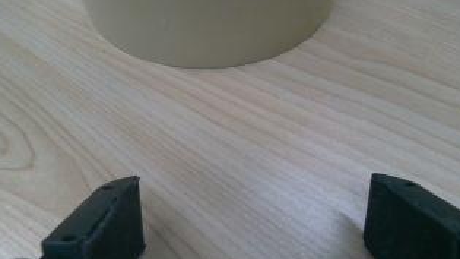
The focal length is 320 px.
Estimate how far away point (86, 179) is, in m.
0.114
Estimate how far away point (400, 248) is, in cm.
7.6
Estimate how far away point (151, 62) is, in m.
0.143
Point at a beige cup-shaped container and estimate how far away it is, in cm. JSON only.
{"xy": [187, 31], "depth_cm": 12.4}
